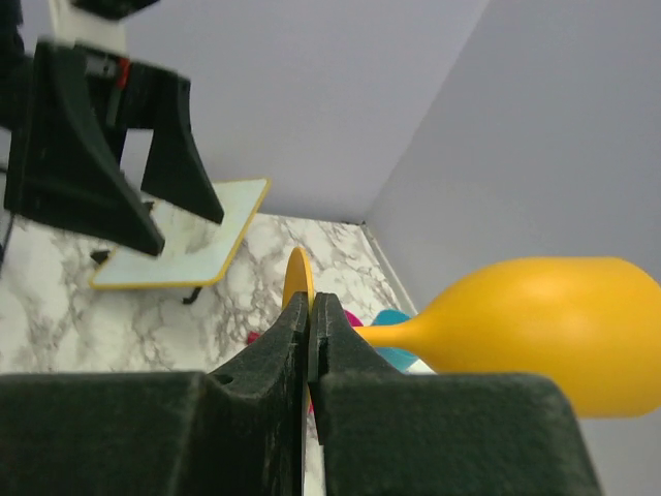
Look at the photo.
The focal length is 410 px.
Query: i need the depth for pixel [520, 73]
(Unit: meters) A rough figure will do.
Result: ~0.72 m.
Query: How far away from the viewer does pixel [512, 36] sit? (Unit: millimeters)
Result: ~734 mm.
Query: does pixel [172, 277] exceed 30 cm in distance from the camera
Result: Yes.
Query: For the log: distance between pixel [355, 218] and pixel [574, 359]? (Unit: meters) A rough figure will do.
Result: ~0.94 m.
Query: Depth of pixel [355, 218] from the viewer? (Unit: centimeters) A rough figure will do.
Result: ~110 cm.
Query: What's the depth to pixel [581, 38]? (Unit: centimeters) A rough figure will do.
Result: ~63 cm.
